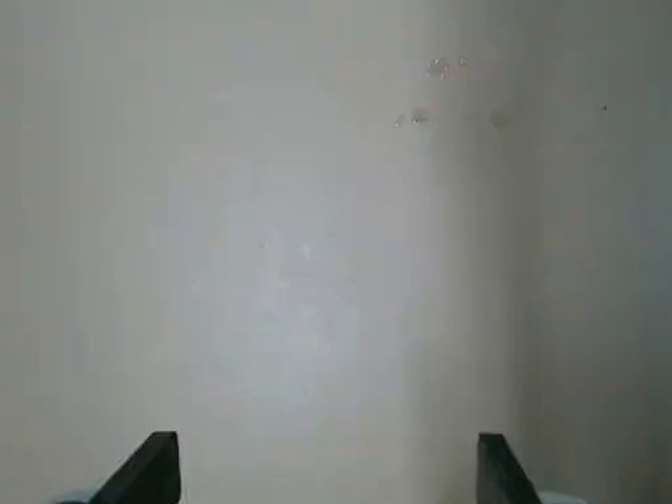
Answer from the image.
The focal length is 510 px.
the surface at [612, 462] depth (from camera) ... 584mm.
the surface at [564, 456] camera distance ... 589mm.
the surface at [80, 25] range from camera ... 560mm.
